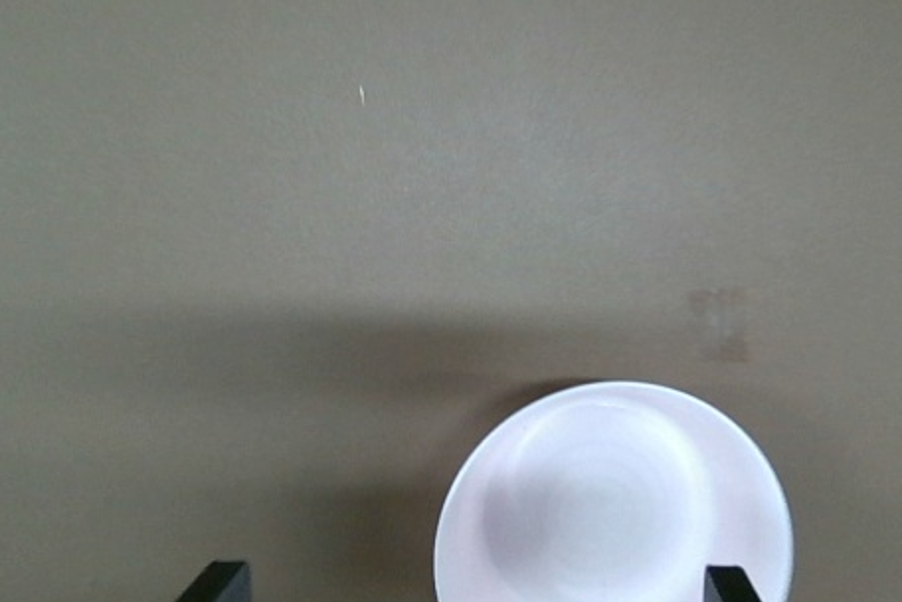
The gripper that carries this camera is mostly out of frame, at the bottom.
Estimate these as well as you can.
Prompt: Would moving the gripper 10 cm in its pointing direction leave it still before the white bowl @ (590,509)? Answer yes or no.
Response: Yes

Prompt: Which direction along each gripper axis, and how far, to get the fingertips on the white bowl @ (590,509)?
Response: Right 1.3 in / down 1.4 in / forward 5.2 in

